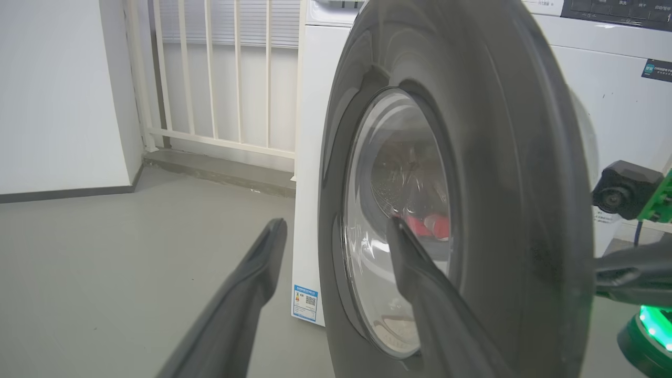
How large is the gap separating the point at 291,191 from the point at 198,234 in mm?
516

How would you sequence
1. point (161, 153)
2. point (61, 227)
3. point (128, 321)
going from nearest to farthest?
point (128, 321) < point (61, 227) < point (161, 153)

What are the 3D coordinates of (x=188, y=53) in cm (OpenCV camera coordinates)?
(-80.6, -80.7, 133.5)

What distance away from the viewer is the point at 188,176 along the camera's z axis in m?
1.698

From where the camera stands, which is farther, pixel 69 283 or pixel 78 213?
pixel 78 213

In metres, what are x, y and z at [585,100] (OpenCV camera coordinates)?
(0.376, -0.156, 0.367)

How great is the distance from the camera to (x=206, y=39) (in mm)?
1279

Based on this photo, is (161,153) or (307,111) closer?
(307,111)

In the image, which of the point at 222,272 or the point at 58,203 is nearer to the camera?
the point at 222,272

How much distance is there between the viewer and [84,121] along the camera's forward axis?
4.132 ft

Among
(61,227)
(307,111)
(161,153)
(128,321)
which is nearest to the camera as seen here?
(307,111)

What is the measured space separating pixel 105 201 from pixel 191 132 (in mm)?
600

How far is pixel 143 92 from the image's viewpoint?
4.779 ft

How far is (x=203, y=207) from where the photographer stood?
1.358 meters

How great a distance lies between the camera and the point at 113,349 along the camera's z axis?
599mm

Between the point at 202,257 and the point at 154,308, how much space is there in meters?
0.267

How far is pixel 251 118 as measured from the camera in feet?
4.618

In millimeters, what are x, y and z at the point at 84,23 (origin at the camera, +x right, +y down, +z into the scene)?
(-1196, -848, 1099)

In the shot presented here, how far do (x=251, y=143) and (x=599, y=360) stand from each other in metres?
1.682

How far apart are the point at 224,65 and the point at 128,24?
0.592m

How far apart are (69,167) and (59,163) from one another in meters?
0.047

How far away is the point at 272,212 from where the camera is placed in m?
1.348

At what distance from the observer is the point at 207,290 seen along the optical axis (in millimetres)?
819
